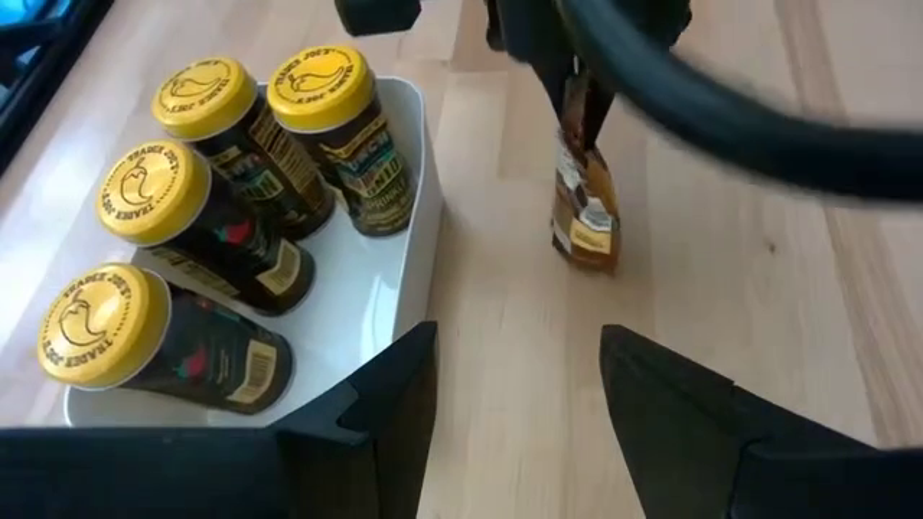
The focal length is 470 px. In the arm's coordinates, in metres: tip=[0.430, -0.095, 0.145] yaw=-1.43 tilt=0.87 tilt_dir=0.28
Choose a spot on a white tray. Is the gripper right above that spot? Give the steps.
White tray: pixel (364, 304)
Going straight down, the gripper lands at: (532, 440)
Gap right in the image ≈ -0.094 m
Gap up in the image ≈ 0.078 m
Image right, in the arm's axes = (cos(yaw), sin(yaw)) = (cos(-1.43), sin(-1.43)) = (0.140, -0.990)
Image up, in the arm's axes = (-sin(yaw), cos(yaw)) = (0.990, 0.140)
Move = gap right · image right + gap up · image up = -0.094 · (0.140, -0.990) + 0.078 · (0.990, 0.140) = (0.064, 0.104) m
Goal = tip + move = (0.430, -0.095) + (0.064, 0.104) = (0.494, 0.009) m
Length of the move = √(0.064² + 0.104²) = 0.122 m
Lined up (within 0.02 m)? 0.122 ≥ 0.02, so no
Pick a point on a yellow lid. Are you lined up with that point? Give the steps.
Yellow lid: pixel (107, 317)
Going straight down, the gripper lands at: (532, 440)
Gap right in the image ≈ -0.151 m
Gap up in the image ≈ 0.030 m
Image right, in the arm's axes = (cos(yaw), sin(yaw)) = (cos(-1.43), sin(-1.43)) = (0.140, -0.990)
Image up, in the arm's axes = (-sin(yaw), cos(yaw)) = (0.990, 0.140)
Move = gap right · image right + gap up · image up = -0.151 · (0.140, -0.990) + 0.030 · (0.990, 0.140) = (0.009, 0.154) m
Goal = tip + move = (0.430, -0.095) + (0.009, 0.154) = (0.439, 0.059) m
Length of the move = √(0.009² + 0.154²) = 0.154 m
Lined up (within 0.02 m)? 0.154 ≥ 0.02, so no
